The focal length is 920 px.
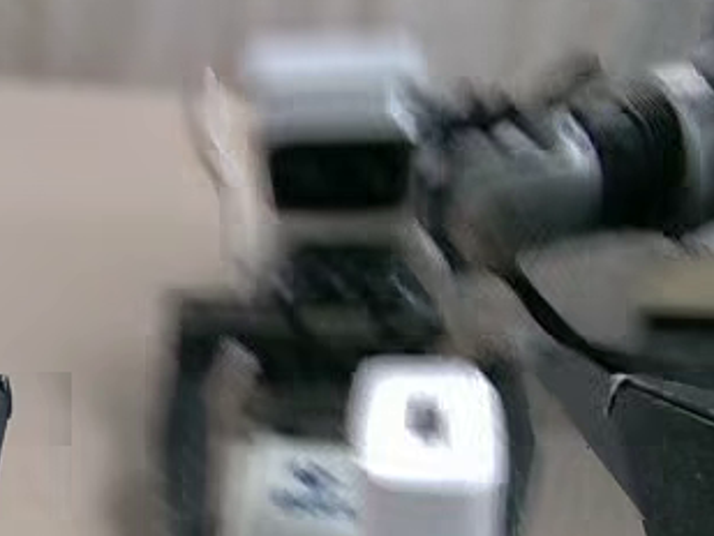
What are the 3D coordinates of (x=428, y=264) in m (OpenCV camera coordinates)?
(0.021, -0.001, 0.280)

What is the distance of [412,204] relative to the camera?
265 millimetres

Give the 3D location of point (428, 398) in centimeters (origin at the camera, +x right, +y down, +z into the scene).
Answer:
(1.3, 2.5, 17.9)

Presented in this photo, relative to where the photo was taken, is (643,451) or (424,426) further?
(424,426)

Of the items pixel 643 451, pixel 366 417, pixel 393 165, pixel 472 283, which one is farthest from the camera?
pixel 472 283

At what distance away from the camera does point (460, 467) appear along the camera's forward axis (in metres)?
0.160

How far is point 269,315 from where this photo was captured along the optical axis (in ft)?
0.868

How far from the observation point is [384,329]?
265 millimetres

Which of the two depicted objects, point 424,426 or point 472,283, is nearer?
point 424,426

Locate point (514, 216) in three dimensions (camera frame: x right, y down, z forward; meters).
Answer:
(0.059, -0.019, 0.365)

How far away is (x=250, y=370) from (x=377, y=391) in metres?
0.097

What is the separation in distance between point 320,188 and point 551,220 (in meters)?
0.141

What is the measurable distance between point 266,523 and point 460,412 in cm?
5.8

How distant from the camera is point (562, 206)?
1.203 ft

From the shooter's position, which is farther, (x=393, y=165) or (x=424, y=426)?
(x=393, y=165)

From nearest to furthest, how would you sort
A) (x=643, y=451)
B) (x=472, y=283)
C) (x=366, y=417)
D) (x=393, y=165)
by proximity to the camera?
1. (x=643, y=451)
2. (x=366, y=417)
3. (x=393, y=165)
4. (x=472, y=283)

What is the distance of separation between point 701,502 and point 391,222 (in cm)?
18.2

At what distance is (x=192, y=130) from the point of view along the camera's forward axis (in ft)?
2.150

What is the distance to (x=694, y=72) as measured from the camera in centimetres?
39.9

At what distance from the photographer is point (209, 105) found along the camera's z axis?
2.398ft

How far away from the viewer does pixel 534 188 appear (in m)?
0.362

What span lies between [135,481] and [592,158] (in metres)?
0.210

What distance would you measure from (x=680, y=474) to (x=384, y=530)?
0.242ft
